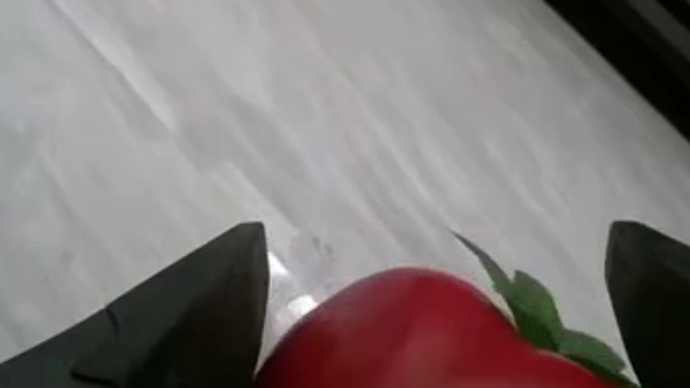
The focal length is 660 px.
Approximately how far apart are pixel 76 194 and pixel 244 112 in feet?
0.14

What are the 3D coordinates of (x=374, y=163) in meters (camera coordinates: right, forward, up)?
(0.007, 0.158, 0.008)

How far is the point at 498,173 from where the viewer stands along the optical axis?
0.524ft

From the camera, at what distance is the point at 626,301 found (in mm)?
98

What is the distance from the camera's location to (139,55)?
164 mm

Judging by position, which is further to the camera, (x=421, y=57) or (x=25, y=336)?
(x=421, y=57)

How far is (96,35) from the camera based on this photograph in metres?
0.17

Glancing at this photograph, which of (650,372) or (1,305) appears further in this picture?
(1,305)

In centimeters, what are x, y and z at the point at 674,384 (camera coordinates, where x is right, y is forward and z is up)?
(4.3, 8.6, -2.5)

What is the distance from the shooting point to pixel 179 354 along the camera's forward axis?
0.239 feet

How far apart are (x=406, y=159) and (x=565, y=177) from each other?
1.56 inches

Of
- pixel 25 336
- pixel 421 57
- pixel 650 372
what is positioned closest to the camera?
pixel 650 372

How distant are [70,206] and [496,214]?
0.10m

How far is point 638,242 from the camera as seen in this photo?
0.313 feet

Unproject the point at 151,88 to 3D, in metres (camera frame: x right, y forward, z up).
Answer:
(-0.047, 0.161, 0.026)

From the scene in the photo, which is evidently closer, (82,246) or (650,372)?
(650,372)

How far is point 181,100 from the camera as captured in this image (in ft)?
0.53

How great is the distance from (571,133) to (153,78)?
0.11 metres

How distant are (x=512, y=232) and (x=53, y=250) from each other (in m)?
0.10

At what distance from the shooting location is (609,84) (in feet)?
0.56

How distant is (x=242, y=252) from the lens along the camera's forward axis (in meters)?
0.10

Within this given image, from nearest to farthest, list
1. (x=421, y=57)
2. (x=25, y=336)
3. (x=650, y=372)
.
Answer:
1. (x=650, y=372)
2. (x=25, y=336)
3. (x=421, y=57)
